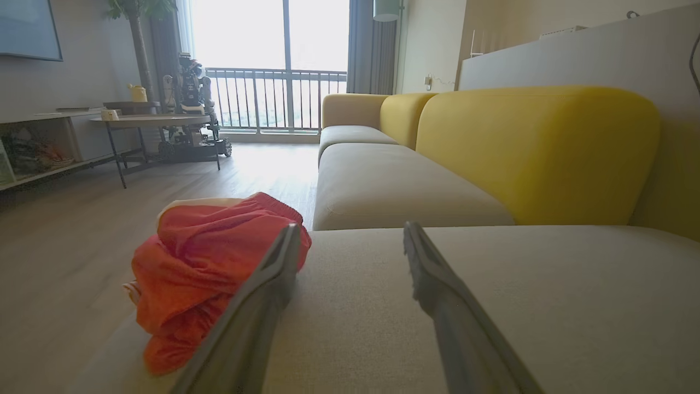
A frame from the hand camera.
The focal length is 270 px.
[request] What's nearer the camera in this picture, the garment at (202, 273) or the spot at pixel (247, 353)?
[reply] The spot at pixel (247, 353)
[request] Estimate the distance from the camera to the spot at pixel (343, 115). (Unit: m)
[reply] Approximately 2.93 m
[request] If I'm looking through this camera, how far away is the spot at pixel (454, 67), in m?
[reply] Approximately 1.88 m
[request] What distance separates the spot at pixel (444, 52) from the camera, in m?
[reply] Approximately 2.02 m
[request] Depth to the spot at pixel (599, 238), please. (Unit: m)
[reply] Approximately 0.51 m
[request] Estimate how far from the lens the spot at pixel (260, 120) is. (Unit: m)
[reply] Approximately 3.97 m
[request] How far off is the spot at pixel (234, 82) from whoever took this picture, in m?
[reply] Approximately 3.77 m
